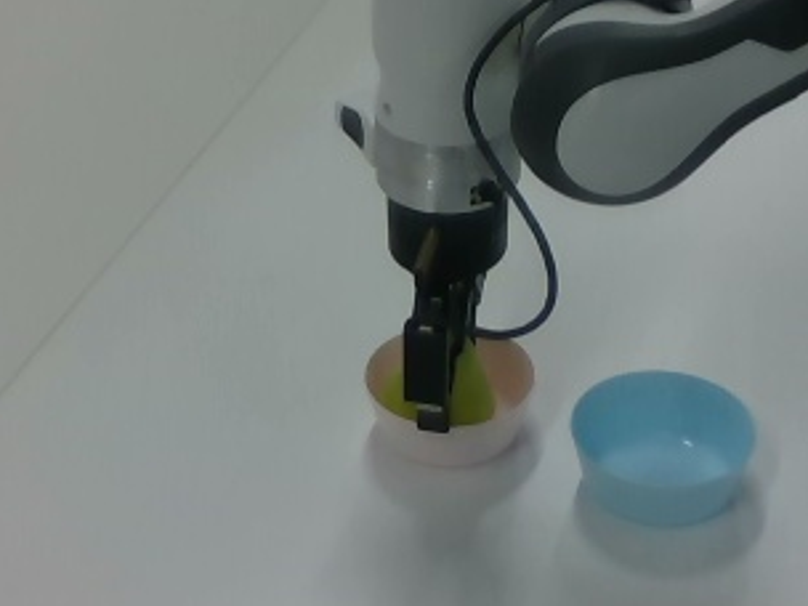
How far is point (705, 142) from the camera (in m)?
0.81
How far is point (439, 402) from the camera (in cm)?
99.5
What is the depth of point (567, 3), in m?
0.84
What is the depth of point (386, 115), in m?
0.92
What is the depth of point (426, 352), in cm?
97.4
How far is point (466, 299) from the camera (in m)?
1.00
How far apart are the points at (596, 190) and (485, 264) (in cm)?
16.6
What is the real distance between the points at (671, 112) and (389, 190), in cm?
20.6
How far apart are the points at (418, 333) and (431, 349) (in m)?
0.01
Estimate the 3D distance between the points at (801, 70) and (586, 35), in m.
0.10
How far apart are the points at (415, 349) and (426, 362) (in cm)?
1.2
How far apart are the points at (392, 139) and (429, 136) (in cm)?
2.5
